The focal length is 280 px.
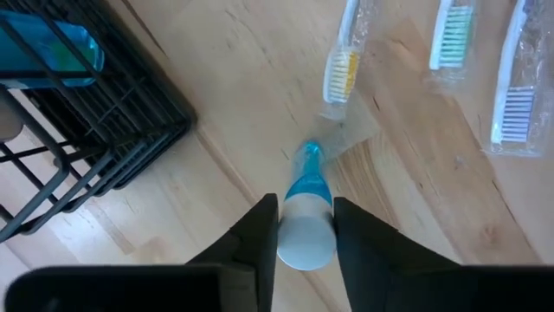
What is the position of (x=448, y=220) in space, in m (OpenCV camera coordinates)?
(0.109, 0.040, 0.180)

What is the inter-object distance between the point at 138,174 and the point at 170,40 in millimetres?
93

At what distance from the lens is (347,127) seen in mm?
173

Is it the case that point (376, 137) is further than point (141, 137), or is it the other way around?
point (376, 137)

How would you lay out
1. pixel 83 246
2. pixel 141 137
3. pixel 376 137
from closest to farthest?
pixel 141 137
pixel 376 137
pixel 83 246

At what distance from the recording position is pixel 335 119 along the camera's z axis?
173mm

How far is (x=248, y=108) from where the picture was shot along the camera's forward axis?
180 millimetres

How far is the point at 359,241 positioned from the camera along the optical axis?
0.08m

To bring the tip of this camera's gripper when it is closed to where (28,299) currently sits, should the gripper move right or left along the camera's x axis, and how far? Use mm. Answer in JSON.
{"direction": "left", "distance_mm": 43}

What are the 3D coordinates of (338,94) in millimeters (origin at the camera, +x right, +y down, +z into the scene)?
(33, -36, 156)

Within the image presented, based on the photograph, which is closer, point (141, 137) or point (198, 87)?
point (141, 137)

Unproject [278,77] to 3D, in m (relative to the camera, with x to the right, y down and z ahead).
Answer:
(-0.001, -0.050, 0.171)

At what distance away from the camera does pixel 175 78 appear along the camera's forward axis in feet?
0.59

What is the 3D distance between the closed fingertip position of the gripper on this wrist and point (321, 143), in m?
0.08

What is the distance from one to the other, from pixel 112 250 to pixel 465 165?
268mm

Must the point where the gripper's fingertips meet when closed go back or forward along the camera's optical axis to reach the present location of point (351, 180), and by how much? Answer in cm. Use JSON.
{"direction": "forward", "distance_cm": 7.3}

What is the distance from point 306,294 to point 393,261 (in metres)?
0.17

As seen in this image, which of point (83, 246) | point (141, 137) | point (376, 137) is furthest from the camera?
point (83, 246)

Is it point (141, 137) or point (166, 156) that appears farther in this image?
point (166, 156)

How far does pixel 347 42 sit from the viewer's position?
157mm

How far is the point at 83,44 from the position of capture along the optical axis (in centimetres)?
15.5

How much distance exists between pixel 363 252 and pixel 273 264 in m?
0.03

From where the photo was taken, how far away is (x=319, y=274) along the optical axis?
8.10 inches

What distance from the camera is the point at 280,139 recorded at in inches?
7.16

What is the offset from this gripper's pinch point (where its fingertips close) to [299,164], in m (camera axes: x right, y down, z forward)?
(0.001, -0.016, 0.050)

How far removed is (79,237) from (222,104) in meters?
0.17

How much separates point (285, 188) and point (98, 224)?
157 millimetres
